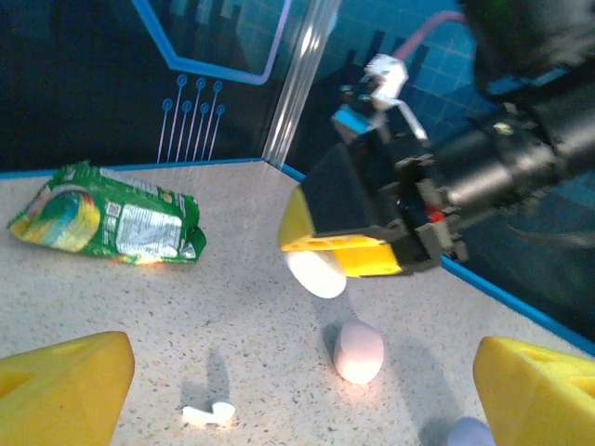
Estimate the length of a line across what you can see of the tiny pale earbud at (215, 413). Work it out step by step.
Actual size: about 3.3 cm
Edge pixels: (182, 415), (234, 412)
Size in pixels = sqrt((234 - 182)^2 + (415 - 412)^2) = 52 px
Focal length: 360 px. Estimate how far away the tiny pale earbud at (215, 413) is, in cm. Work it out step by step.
Depth = focal length * actual size / size in pixels = 360 * 3.3 / 52 = 22.8 cm
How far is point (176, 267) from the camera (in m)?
0.359
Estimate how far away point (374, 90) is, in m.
0.245
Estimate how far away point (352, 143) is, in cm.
21.1
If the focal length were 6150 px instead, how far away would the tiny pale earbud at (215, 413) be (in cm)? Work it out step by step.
Depth = focal length * actual size / size in pixels = 6150 * 3.3 / 52 = 390.3 cm
